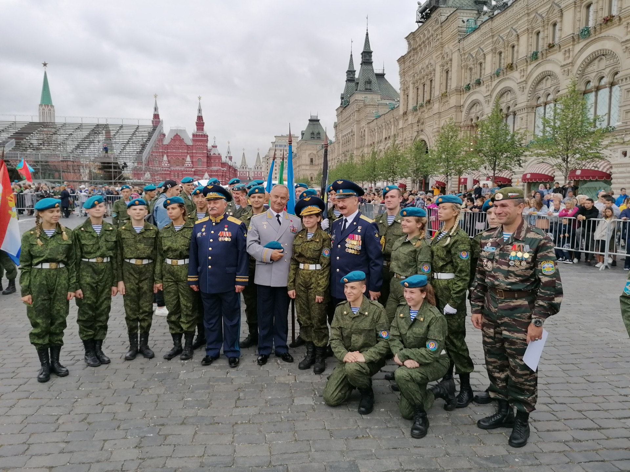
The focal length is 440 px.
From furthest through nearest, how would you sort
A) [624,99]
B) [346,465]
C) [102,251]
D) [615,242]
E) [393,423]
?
[624,99] → [615,242] → [102,251] → [393,423] → [346,465]

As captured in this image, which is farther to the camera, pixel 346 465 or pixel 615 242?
pixel 615 242

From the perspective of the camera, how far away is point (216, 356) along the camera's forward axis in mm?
5457

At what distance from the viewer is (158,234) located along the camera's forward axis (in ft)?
18.7

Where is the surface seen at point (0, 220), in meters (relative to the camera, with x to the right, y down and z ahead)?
(-4.85, -0.25, 6.75)

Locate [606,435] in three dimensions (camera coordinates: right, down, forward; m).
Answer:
(2.51, 1.72, 3.78)

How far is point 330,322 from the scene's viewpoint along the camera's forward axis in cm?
606

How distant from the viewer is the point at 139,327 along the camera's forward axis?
228 inches

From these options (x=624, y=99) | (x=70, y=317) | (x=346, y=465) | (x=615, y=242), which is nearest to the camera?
(x=346, y=465)

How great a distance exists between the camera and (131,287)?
18.1ft

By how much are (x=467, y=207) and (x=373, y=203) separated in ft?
16.2

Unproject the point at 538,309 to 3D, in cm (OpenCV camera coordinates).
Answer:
(182, 60, 356)

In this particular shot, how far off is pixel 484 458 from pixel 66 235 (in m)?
4.86

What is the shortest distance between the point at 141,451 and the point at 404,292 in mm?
2608

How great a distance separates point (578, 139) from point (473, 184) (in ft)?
41.6

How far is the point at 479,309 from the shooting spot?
4.07 m

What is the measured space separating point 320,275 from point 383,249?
1.07 metres

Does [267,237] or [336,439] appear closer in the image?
[336,439]

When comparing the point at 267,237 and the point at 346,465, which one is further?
the point at 267,237

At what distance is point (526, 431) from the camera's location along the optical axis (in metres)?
3.68

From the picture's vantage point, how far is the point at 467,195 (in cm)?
2062

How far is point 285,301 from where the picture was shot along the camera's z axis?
5672mm

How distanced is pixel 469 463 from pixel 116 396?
339 cm
